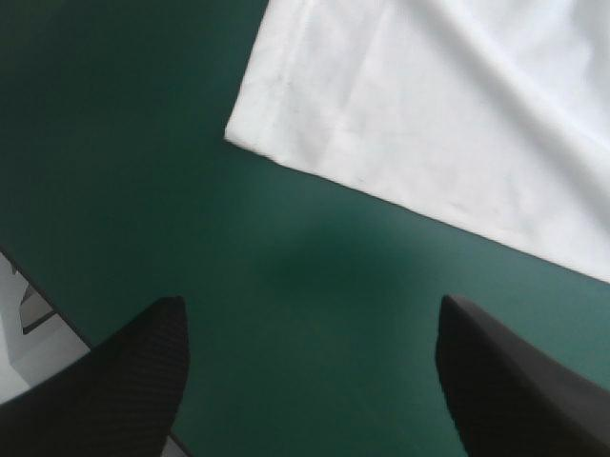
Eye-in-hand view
TCP to the T-shirt at pixel x=429, y=114 along tool axis = 127 millimetres.
planar TCP move to the T-shirt at pixel x=429, y=114 = Right: 59 millimetres and up: 34 millimetres.
